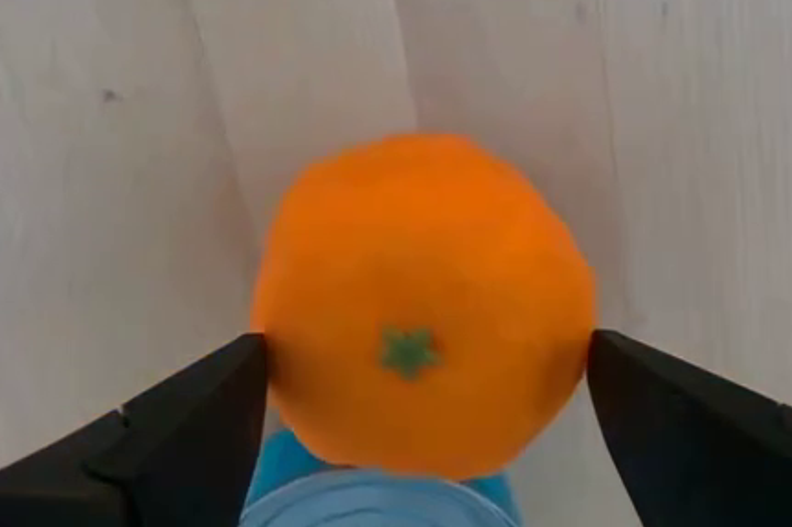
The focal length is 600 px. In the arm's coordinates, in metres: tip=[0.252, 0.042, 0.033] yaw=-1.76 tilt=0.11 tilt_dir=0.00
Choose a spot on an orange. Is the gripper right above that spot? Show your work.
Orange: pixel (419, 307)
Spot straight below the gripper: (437, 355)
Error right in the image ~ -0.004 m
Error up in the image ~ 0.011 m
Image right, in the arm's axes = (cos(yaw), sin(yaw)) = (cos(-1.76), sin(-1.76)) = (-0.188, -0.982)
Image up, in the arm's axes = (-sin(yaw), cos(yaw)) = (0.982, -0.188)
Move = error right * image right + error up * image up = -0.004 * (-0.188, -0.982) + 0.011 * (0.982, -0.188) = (0.012, 0.002) m
Target = tip + move = (0.252, 0.042) + (0.012, 0.002) = (0.264, 0.044) m
Length of the move = sqrt(0.012**2 + 0.002**2) = 0.012 m
Lined up (within 0.02 m)? 0.012 < 0.02, so yes
